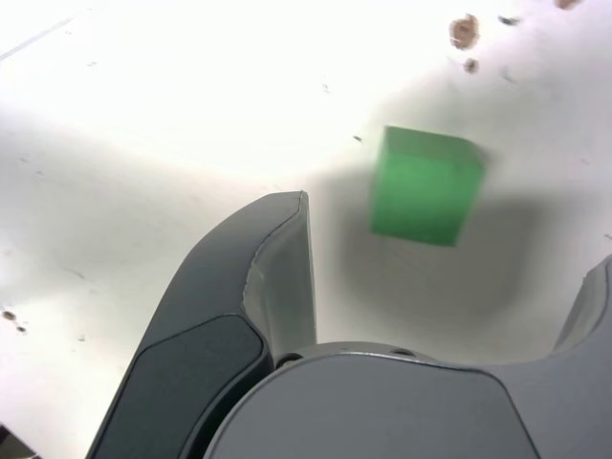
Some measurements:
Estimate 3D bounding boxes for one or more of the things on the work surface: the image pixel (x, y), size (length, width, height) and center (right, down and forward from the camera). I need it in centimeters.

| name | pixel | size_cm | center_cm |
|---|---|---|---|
| green cube | [426, 185] | [4.2, 4.1, 3.8] | [5.3, -2.3, 17.7] |

